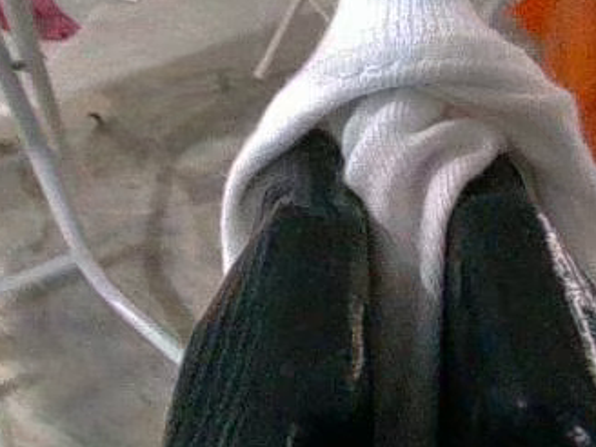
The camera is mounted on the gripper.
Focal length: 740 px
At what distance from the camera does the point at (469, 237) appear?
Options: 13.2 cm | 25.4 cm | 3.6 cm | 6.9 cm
6.9 cm
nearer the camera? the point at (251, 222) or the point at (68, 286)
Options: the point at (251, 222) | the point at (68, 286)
the point at (251, 222)
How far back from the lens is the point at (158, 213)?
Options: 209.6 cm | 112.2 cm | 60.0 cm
112.2 cm
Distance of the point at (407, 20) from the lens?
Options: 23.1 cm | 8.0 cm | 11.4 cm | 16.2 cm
8.0 cm
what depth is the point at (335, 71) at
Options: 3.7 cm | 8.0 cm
8.0 cm
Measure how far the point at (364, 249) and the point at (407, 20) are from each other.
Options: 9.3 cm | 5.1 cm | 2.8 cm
2.8 cm
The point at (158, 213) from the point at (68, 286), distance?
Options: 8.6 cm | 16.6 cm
16.6 cm
